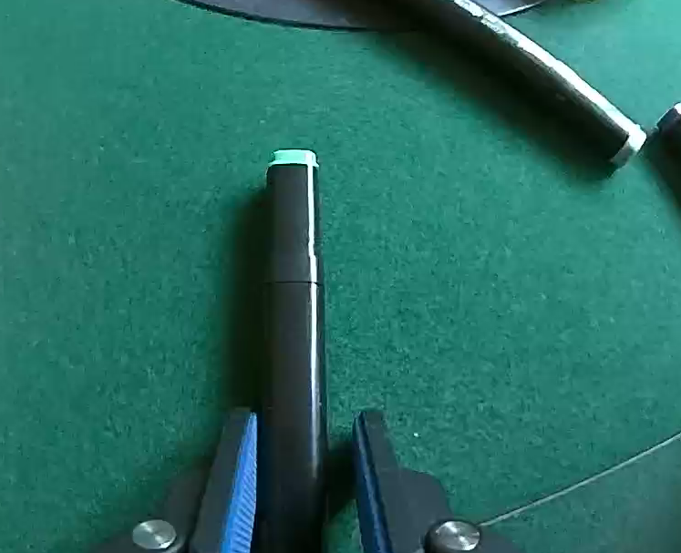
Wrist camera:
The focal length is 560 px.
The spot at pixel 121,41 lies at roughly 0.161 m from the camera.
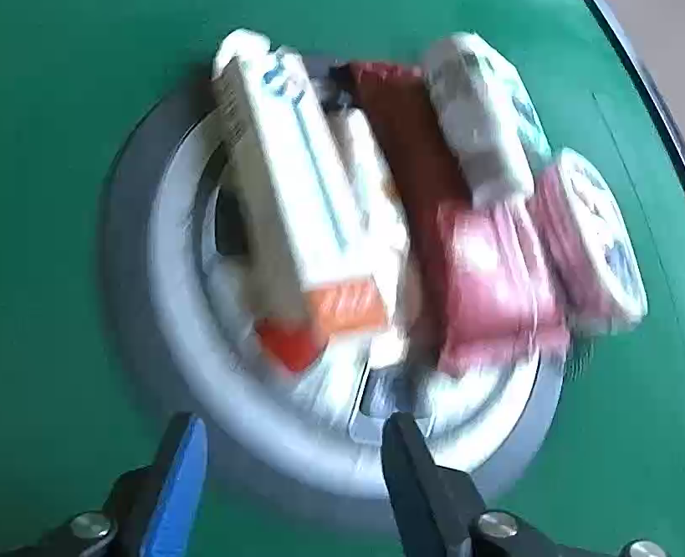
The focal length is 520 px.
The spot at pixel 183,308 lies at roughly 0.173 m from the camera.
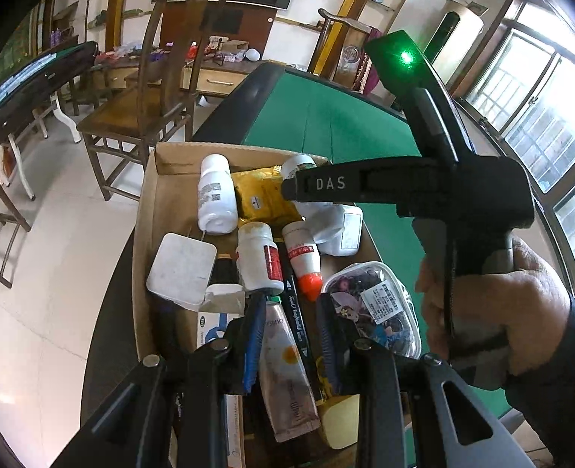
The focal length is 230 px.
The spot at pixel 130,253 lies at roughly 0.178 m from the camera.
